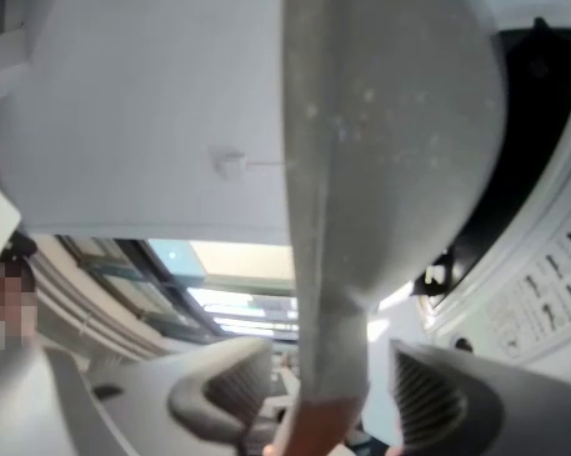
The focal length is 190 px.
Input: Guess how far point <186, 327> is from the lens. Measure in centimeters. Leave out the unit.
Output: 363.3
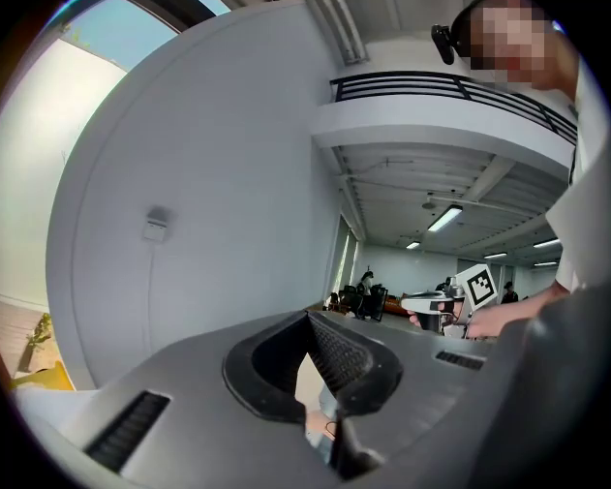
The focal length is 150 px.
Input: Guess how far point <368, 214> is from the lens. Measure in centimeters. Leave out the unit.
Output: 329.7
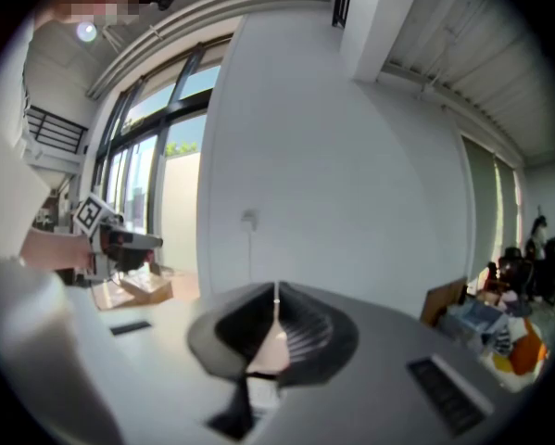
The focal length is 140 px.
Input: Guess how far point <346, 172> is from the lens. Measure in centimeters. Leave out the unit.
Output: 77.7
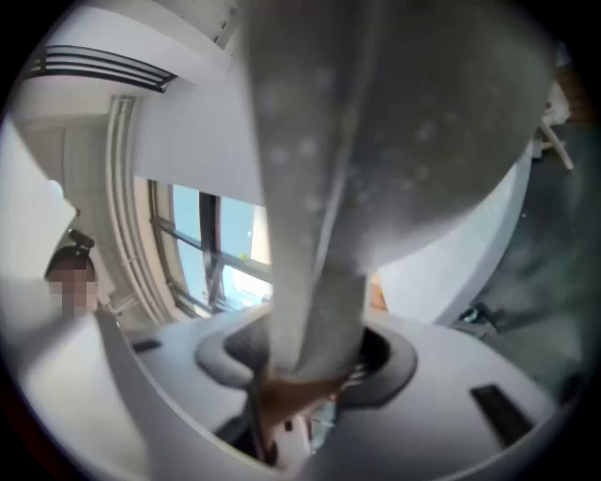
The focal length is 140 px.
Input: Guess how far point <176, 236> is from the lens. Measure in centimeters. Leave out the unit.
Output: 212.2
